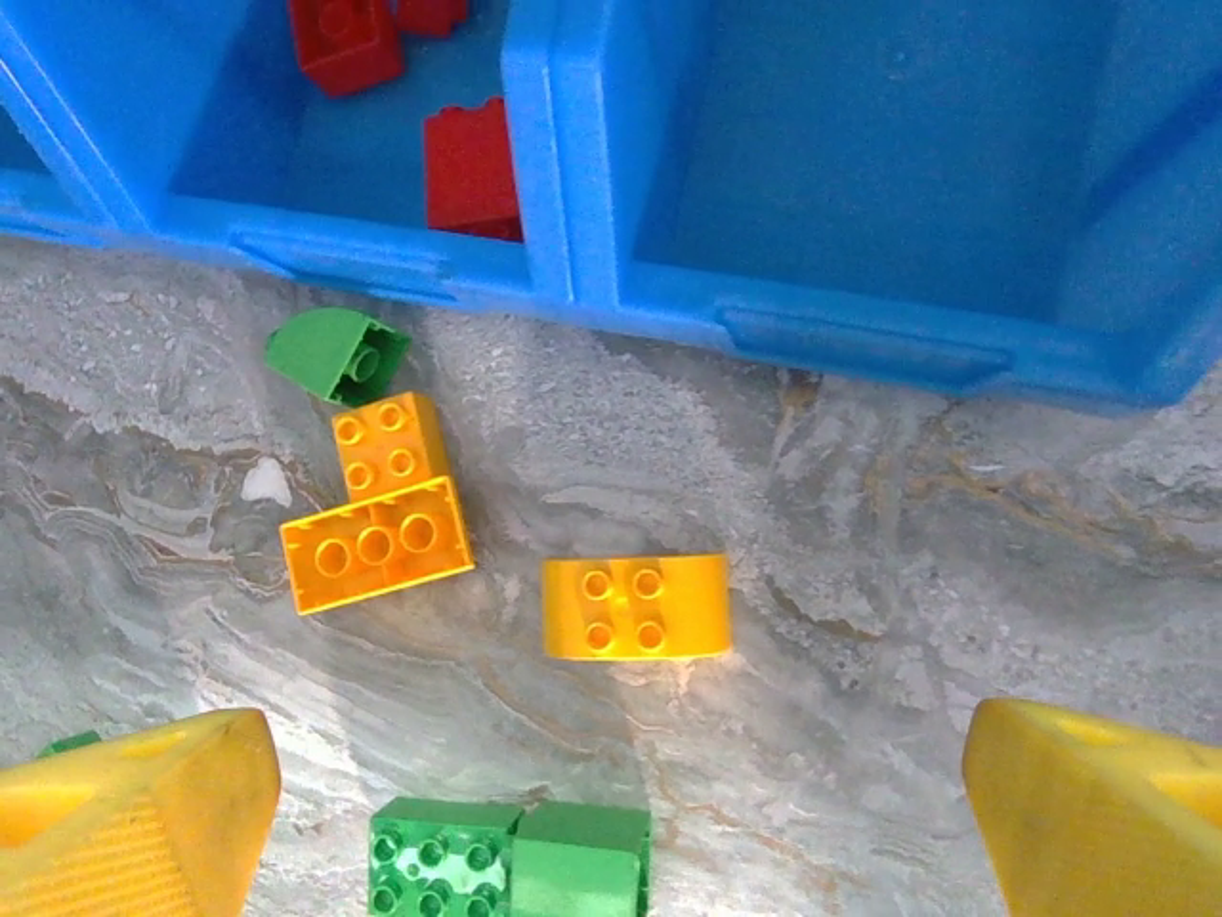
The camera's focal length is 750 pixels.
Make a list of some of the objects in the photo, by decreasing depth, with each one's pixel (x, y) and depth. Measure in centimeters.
red toy block: [346, 46], 26.2 cm
yellow toy block: [392, 444], 25.3 cm
yellow toy block: [415, 535], 24.8 cm
green toy block: [346, 358], 24.6 cm
blue plastic bin: [969, 197], 24.0 cm
green toy block: [428, 858], 23.8 cm
red toy block: [470, 184], 23.8 cm
yellow toy block: [667, 606], 23.1 cm
green toy block: [583, 860], 21.8 cm

